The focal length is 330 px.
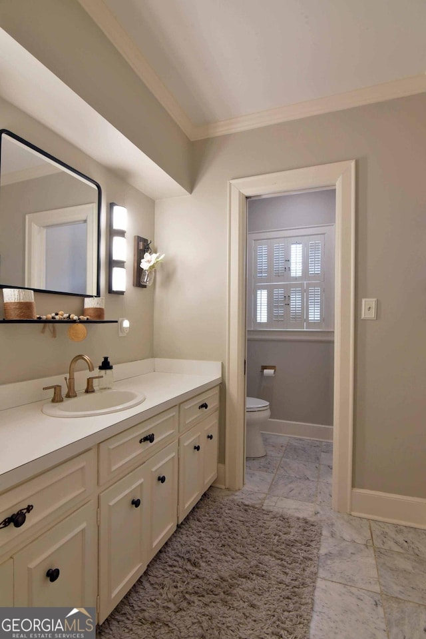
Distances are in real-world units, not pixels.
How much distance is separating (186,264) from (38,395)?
4.40 feet

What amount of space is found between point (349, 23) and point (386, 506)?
8.54 ft

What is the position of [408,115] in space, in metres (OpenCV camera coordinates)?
(1.16, -1.21, 1.95)

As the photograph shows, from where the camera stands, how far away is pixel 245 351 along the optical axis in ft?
7.80

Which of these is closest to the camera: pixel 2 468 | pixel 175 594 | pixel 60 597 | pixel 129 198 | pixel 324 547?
pixel 2 468

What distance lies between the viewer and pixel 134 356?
2332 mm

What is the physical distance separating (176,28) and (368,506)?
9.30 ft

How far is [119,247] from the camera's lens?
6.89 feet

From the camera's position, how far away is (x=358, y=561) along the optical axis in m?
1.64

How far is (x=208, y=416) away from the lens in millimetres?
2152

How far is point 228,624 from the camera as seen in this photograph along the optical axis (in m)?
1.30

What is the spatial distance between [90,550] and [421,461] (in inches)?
72.2

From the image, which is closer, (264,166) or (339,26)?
(339,26)

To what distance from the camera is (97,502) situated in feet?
3.87

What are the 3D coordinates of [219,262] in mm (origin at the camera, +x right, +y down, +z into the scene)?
(45, -406, 2355)

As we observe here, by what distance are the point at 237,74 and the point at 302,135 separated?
57 cm

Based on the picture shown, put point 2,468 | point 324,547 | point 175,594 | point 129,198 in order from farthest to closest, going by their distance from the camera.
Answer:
point 129,198 > point 324,547 > point 175,594 > point 2,468

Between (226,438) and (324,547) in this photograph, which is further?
(226,438)

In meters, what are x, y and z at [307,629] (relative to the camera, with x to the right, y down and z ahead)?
(0.37, 1.21, 1.28)

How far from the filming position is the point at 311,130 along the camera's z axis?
2.16 meters

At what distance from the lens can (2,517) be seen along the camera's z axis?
84cm

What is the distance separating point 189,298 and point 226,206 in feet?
2.33

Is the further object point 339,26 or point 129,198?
point 129,198
